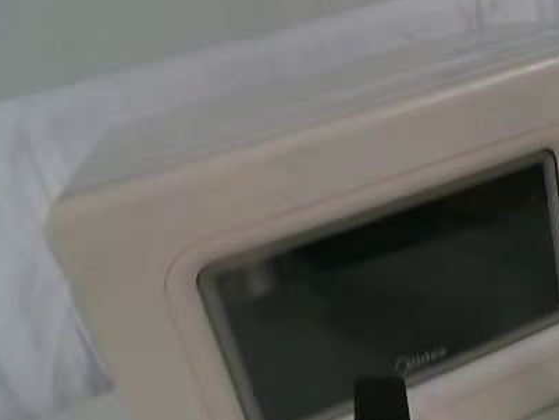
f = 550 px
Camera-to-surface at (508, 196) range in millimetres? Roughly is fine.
About 323 millimeters.
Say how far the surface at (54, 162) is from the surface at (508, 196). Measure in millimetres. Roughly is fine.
About 465 millimeters.
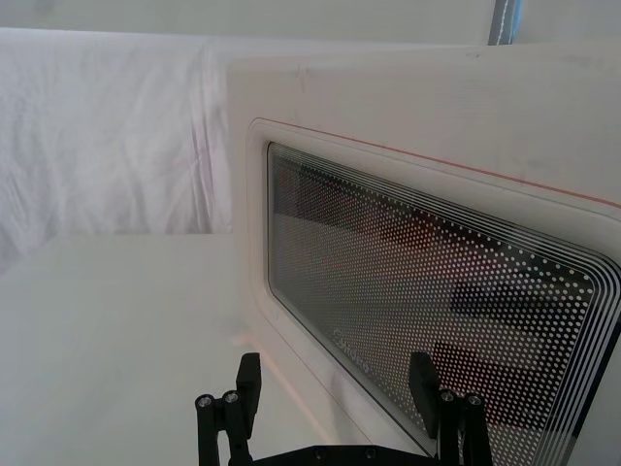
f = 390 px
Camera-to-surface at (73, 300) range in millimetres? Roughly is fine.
About 440 millimeters.
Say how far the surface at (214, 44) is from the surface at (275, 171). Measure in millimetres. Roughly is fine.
About 430 millimeters.
